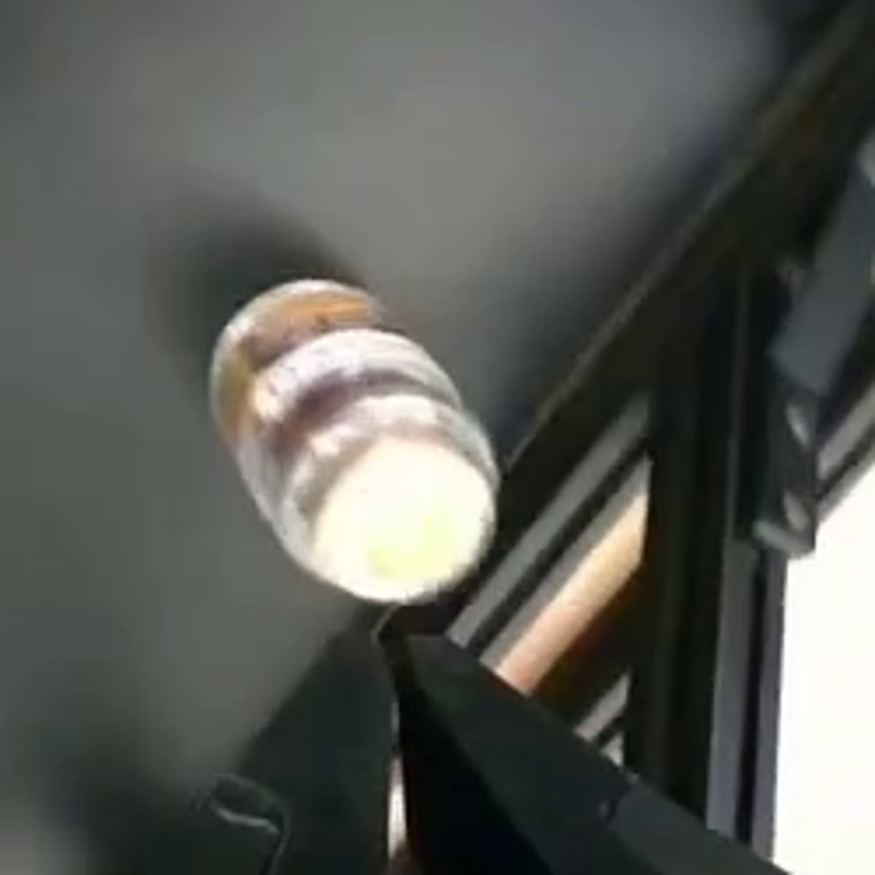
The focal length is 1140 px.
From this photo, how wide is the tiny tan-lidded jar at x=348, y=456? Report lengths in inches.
1.6 inches.
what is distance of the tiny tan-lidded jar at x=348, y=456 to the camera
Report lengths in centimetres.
18.8 centimetres.
